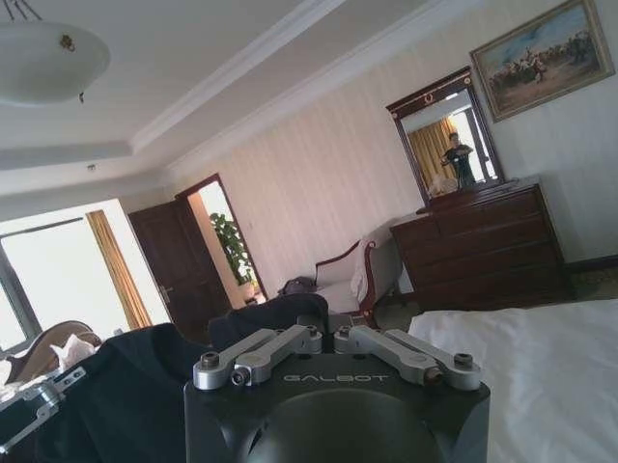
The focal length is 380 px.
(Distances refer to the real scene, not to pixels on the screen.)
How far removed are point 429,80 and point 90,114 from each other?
9.348 ft

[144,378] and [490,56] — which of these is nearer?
[144,378]

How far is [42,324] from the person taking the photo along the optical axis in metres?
4.197

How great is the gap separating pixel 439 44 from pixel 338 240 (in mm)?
2105

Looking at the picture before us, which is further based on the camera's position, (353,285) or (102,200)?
(102,200)

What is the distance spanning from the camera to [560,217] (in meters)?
3.050

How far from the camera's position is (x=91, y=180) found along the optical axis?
176.71 inches

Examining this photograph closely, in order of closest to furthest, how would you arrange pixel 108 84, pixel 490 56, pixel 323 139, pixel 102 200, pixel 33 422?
pixel 33 422 → pixel 108 84 → pixel 490 56 → pixel 323 139 → pixel 102 200

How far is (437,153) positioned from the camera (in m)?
3.369

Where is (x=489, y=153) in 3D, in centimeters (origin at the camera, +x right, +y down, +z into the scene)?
(154.7, -67.6, 315.4)

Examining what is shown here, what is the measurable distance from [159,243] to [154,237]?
0.347 ft

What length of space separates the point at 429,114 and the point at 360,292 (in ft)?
5.544

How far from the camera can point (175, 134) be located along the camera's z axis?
3.959 meters

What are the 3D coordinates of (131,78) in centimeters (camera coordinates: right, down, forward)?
(-124.4, -112.2, 269.7)

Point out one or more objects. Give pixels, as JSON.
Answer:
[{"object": "T-shirt", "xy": [271, 313]}]

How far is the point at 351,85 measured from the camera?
11.961 ft

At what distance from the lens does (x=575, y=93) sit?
109.99 inches

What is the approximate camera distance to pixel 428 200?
11.485ft
